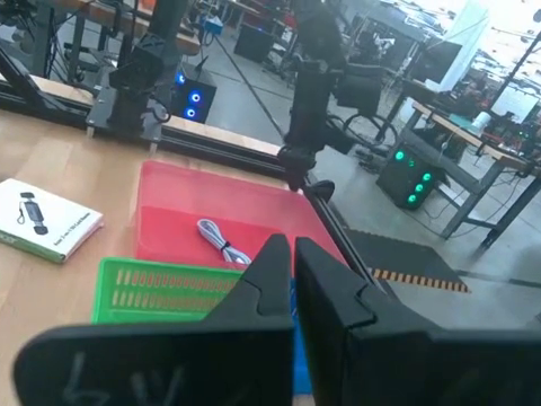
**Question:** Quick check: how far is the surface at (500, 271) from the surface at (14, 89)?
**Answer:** Around 390 cm.

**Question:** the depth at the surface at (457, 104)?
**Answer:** Around 378 cm.

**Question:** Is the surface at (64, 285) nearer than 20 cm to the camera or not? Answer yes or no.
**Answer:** No.

